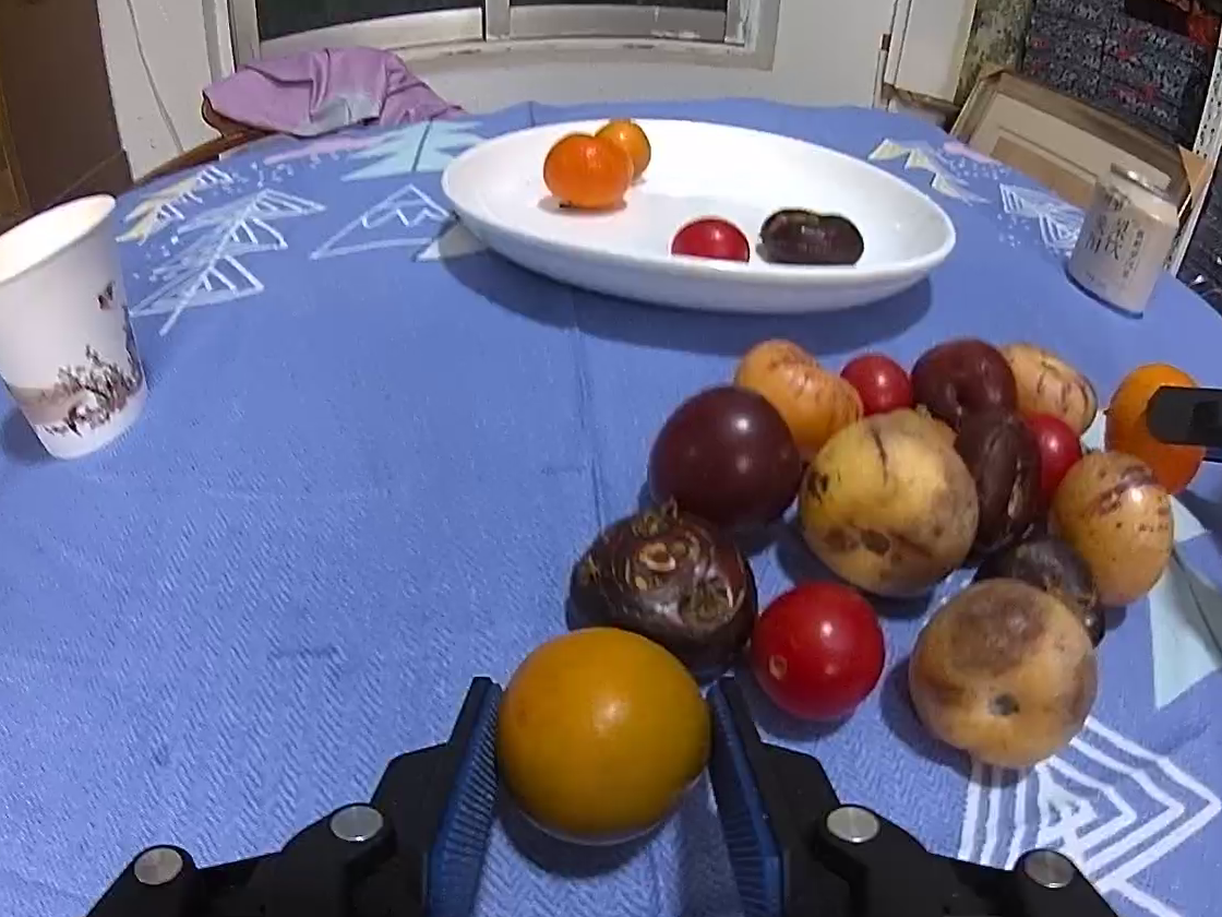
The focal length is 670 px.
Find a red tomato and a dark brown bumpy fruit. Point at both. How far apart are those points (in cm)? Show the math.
Red tomato: at (817, 650), depth ≈ 13.0 cm
Dark brown bumpy fruit: at (665, 584), depth ≈ 14.4 cm
Offset across the image ≈ 3.3 cm
Depth offset = 14.4 - 13.0 = 1.4 cm
Distance = √(offset across the image² + depth offset²) = √(3.3² + 1.4²) = 3.6 cm
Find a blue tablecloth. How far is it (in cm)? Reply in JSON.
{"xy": [264, 579], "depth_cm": 16.6}
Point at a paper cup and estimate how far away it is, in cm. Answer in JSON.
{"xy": [57, 328], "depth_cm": 16.4}
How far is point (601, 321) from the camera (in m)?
0.256
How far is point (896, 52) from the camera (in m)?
1.151
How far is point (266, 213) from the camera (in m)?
0.352
